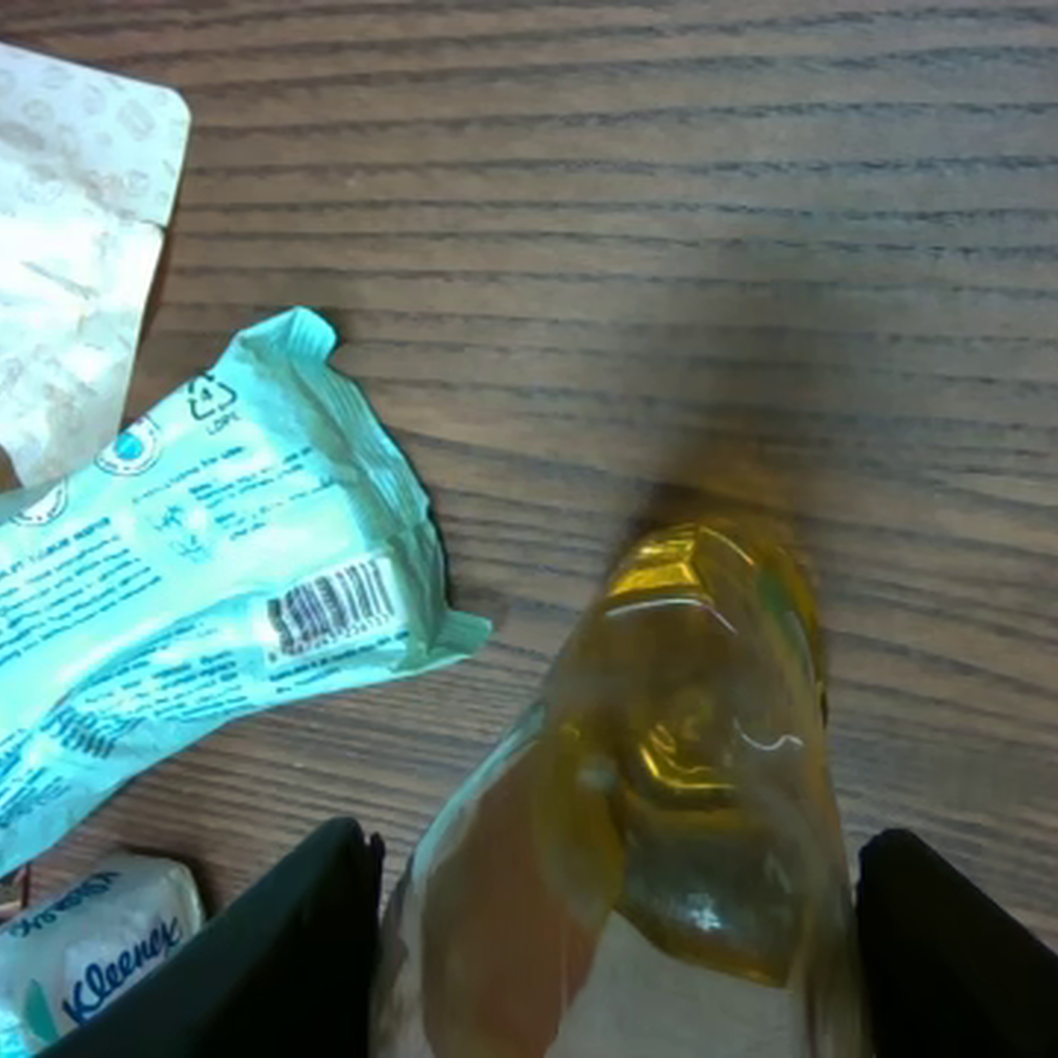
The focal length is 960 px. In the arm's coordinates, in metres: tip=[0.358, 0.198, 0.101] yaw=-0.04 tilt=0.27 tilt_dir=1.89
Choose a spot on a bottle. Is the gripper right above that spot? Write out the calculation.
Bottle: at (624, 912)
Going straight down, the gripper lands at: (642, 874)
Gap right in the picture ≈ 0.000 m
Gap up in the picture ≈ 0.004 m
Picture right, in the arm's axes = (cos(yaw), sin(yaw)) = (cos(-0.04), sin(-0.04)) = (0.999, -0.040)
Picture up, in the arm's axes = (-sin(yaw), cos(yaw)) = (0.040, 0.999)
Move = gap right · picture right + gap up · picture up = 0.000 · (0.999, -0.040) + 0.004 · (0.040, 0.999) = (0.000, 0.004) m
New position = tip + move = (0.358, 0.198) + (0.000, 0.004) = (0.358, 0.202) m
Distance to move = √(0.000² + 0.004²) = 0.004 m
Lined up (within 0.02 m)? 0.004 < 0.02, so yes
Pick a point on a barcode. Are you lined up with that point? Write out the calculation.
Barcode: at (336, 606)
Going straight down, the gripper lands at: (642, 874)
Gap right in the picture ≈ -0.069 m
Gap up in the picture ≈ 0.002 m
Picture right, in the arm's axes = (cos(yaw), sin(yaw)) = (cos(-0.04), sin(-0.04)) = (0.999, -0.040)
Picture up, in the arm's axes = (-sin(yaw), cos(yaw)) = (0.040, 0.999)
Move = gap right · picture right + gap up · picture up = -0.069 · (0.999, -0.040) + 0.002 · (0.040, 0.999) = (-0.069, 0.005) m
New position = tip + move = (0.358, 0.198) + (-0.069, 0.005) = (0.289, 0.203) m
Distance to move = √((-0.069)² + 0.005²) = 0.069 m
Lined up (within 0.02 m)? 0.069 ≥ 0.02, so no
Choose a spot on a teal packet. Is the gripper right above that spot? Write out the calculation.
Teal packet: at (171, 592)
Going straight down, the gripper lands at: (642, 874)
Gap right in the picture ≈ -0.101 m
Gap up in the picture ≈ 0.005 m
Picture right, in the arm's axes = (cos(yaw), sin(yaw)) = (cos(-0.04), sin(-0.04)) = (0.999, -0.040)
Picture up, in the arm's axes = (-sin(yaw), cos(yaw)) = (0.040, 0.999)
Move = gap right · picture right + gap up · picture up = -0.101 · (0.999, -0.040) + 0.005 · (0.040, 0.999) = (-0.101, 0.009) m
New position = tip + move = (0.358, 0.198) + (-0.101, 0.009) = (0.257, 0.207) m
Distance to move = √((-0.101)² + 0.009²) = 0.101 m
Lined up (within 0.02 m)? 0.101 ≥ 0.02, so no
